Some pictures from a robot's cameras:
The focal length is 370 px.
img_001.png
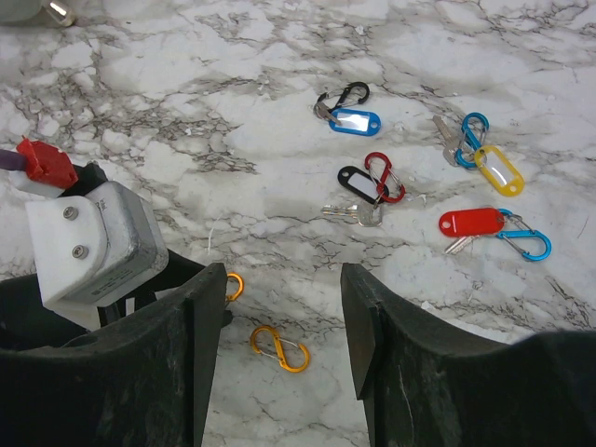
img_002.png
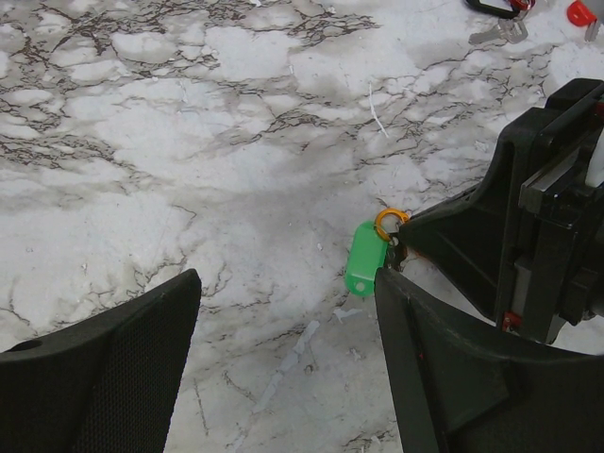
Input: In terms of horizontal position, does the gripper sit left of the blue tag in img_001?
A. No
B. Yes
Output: B. Yes
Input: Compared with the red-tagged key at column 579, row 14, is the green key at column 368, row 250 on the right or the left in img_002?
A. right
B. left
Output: B. left
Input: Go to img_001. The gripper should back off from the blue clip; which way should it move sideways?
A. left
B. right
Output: A. left
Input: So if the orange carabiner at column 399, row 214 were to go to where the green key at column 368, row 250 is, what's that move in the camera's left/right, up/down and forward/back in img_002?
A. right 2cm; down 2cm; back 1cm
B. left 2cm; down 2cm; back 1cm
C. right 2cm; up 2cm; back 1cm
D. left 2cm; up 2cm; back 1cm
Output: B. left 2cm; down 2cm; back 1cm
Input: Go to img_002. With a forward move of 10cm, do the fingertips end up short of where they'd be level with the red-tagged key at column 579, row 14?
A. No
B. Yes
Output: B. Yes
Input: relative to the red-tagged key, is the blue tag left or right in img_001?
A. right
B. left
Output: B. left
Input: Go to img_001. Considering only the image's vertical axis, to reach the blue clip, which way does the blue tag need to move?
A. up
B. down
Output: B. down
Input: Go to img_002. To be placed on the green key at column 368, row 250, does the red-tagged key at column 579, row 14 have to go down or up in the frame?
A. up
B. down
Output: B. down
